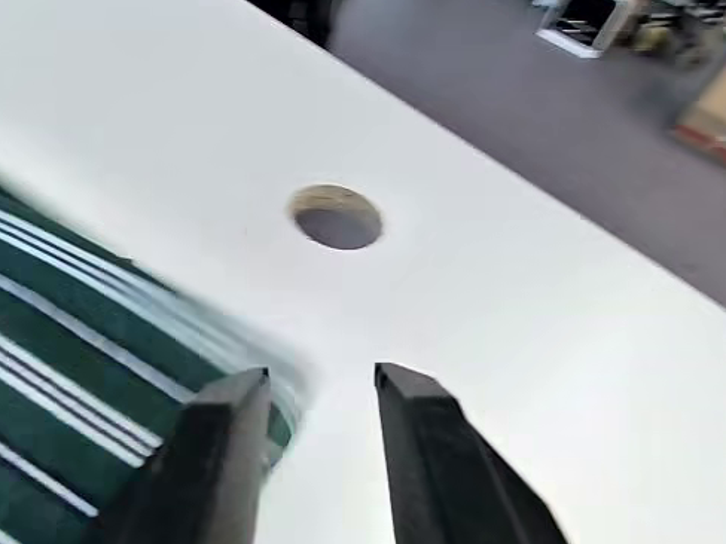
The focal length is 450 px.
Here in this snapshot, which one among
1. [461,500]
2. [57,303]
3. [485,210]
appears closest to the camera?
[461,500]

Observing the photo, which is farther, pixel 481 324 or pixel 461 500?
pixel 481 324

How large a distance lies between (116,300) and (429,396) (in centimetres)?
16.1

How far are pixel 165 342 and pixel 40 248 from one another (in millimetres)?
74

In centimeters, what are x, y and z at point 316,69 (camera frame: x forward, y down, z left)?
(34.5, -14.6, 3.5)

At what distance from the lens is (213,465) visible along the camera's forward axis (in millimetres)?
60

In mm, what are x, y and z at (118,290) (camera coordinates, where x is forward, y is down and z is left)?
(192, 8, 107)

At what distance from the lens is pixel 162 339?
18.2 cm

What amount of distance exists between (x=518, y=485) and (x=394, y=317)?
168 millimetres

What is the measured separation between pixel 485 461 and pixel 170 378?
0.144 metres

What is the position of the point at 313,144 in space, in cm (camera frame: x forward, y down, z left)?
(29.5, -8.0, 3.2)

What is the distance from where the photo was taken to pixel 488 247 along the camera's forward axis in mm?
275

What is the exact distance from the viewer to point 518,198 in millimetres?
307

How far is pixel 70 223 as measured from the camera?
0.683 ft

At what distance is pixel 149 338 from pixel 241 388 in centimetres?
12.1

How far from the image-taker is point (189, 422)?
2.70 inches

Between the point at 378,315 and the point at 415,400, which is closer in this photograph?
the point at 415,400

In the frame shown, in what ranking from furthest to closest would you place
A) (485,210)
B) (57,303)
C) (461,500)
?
(485,210) > (57,303) > (461,500)

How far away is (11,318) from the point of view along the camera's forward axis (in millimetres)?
170

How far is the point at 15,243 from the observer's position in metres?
0.194

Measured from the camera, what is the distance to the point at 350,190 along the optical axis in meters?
0.278

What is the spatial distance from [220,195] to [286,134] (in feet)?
0.229
